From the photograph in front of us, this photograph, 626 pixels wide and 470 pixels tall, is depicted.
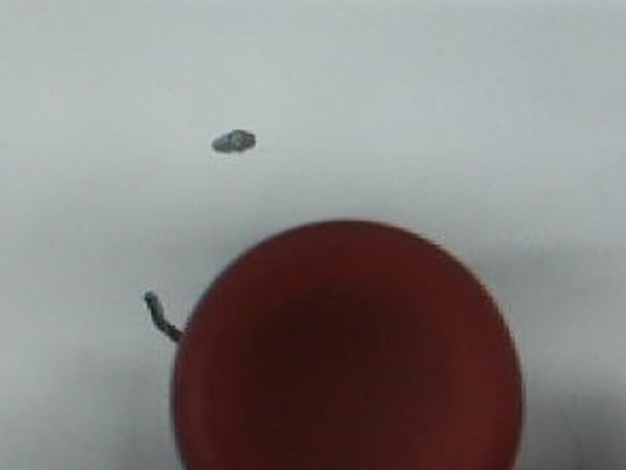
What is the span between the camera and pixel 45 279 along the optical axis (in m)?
0.189

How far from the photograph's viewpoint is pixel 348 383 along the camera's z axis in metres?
0.109

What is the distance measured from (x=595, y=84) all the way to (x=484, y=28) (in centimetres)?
2.3

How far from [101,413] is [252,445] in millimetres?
85

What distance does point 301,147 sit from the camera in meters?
0.194

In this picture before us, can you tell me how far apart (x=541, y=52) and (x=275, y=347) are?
110mm

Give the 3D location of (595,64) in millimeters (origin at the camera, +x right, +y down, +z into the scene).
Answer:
(53, -32, 197)

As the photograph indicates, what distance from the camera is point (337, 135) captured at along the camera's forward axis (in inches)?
7.64

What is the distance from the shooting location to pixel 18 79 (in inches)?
7.69

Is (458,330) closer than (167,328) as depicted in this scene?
Yes

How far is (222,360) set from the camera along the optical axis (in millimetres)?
109

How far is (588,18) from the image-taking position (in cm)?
19.8

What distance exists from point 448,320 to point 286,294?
0.057ft

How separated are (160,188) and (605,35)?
0.290 ft

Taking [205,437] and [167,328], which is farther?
[167,328]

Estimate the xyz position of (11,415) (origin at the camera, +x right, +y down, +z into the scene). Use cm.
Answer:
(-5.3, 3.2, 18.5)

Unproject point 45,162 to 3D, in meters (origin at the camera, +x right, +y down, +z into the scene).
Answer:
(-0.049, -0.013, 0.193)

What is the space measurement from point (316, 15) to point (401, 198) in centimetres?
3.9

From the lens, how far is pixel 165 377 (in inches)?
7.33

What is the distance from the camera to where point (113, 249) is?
0.624ft

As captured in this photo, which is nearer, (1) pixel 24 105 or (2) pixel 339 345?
(2) pixel 339 345
